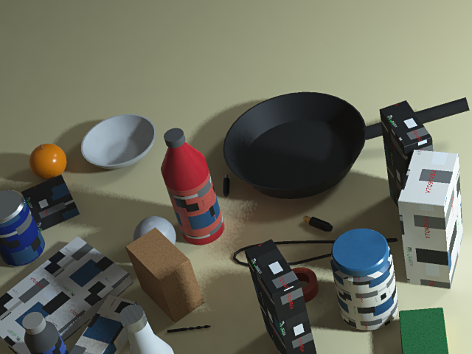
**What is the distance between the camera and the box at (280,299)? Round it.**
1.3 m.

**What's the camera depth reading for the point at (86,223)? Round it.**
1.7 m.

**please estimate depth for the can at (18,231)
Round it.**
1.6 m.

